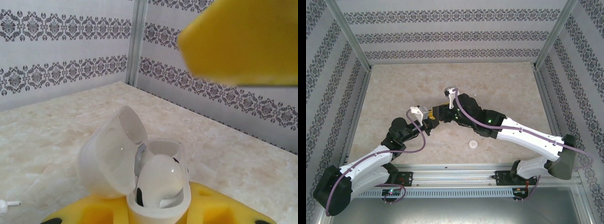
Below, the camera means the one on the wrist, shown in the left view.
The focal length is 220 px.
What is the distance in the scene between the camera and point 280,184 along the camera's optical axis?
47.1 centimetres

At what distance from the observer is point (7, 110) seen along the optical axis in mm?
571

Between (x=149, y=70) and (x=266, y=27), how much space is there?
0.846 m

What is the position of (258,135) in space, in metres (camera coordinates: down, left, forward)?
(0.078, -0.361, 0.715)

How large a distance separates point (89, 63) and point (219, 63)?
0.738 meters

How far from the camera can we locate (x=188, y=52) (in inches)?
2.82

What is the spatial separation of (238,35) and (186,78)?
0.761 meters

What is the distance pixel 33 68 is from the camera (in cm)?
61.0

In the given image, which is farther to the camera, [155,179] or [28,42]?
[28,42]

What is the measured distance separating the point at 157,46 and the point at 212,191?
0.825 m

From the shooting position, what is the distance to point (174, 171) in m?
0.072

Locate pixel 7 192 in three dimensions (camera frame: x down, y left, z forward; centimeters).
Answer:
(12.9, 22.5, 35.3)

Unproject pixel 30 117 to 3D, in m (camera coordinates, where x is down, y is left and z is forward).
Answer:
(0.014, 0.299, 0.561)

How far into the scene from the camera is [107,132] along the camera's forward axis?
80 millimetres

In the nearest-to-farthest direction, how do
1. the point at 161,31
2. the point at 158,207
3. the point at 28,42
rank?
1. the point at 158,207
2. the point at 28,42
3. the point at 161,31

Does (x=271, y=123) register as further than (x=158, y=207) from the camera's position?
Yes

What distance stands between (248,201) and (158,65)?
1.977 ft

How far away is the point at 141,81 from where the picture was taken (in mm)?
942

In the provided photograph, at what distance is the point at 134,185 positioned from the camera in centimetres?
7.4

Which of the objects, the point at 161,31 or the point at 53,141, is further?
the point at 161,31

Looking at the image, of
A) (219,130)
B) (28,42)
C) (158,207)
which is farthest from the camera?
(219,130)

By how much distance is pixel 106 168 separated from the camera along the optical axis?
0.212ft

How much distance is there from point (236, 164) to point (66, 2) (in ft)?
2.037
